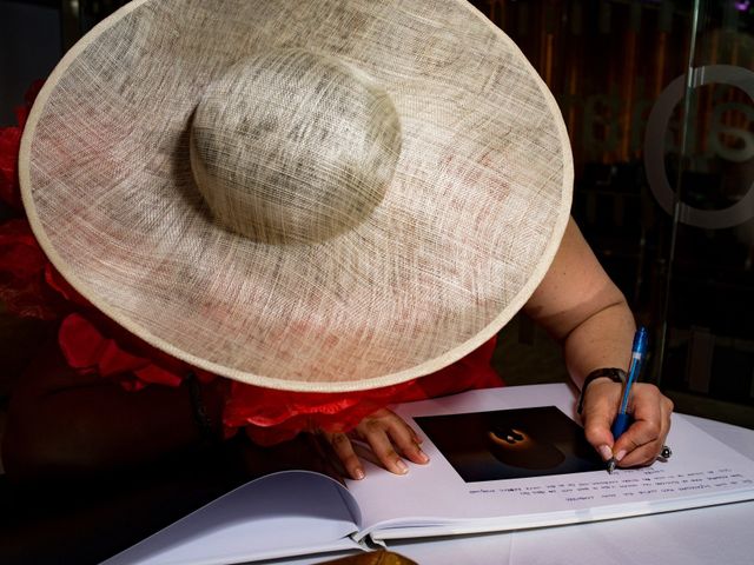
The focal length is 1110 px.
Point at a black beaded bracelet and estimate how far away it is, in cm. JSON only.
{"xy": [200, 410], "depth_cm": 106.3}
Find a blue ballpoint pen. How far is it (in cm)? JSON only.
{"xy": [627, 390], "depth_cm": 103.0}
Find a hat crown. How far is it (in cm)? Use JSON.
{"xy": [292, 146], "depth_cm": 82.6}
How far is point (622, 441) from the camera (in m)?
0.984
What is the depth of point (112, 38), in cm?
92.0
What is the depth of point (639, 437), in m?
0.986
